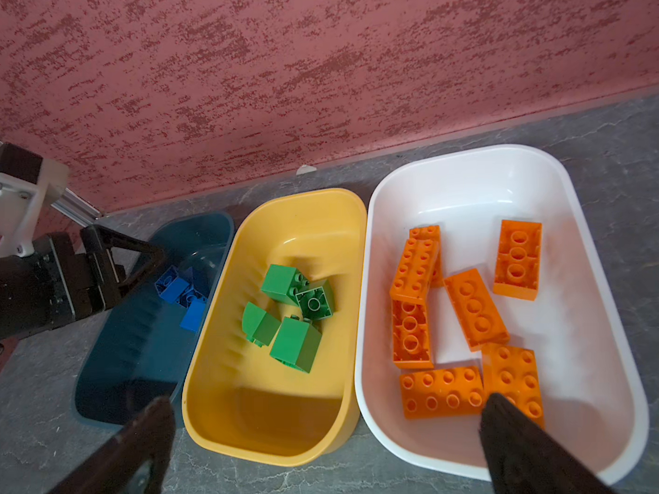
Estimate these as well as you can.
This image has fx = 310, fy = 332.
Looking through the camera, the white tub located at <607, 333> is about 0.196 meters away.
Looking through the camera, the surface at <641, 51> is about 0.330 meters away.
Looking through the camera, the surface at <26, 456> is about 0.414 meters away.
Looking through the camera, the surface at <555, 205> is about 0.264 meters away.
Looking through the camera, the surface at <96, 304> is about 0.266 meters away.
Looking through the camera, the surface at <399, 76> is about 0.381 meters away.
